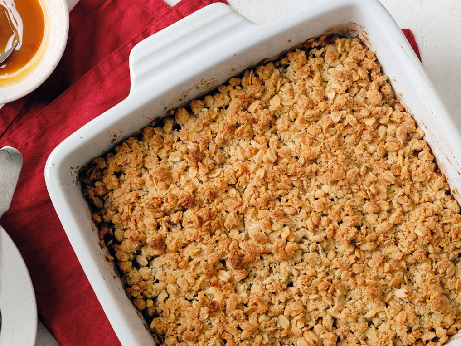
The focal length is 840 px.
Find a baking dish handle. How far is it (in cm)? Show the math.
Position in the image: (185, 45)
Edge pixels: (130, 74), (239, 14)
Apparent span = sqrt((239 - 130)^2 + (74 - 14)^2) = 124 px
Actual span: about 7.6 cm
Distance from the camera = focal length * actual span / apparent span = 840 * 7.6 / 124 = 51.5 cm
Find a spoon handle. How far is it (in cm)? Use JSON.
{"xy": [1, 197], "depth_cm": 56.5}
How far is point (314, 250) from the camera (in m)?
0.522
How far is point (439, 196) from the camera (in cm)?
52.2
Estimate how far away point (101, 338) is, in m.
0.578
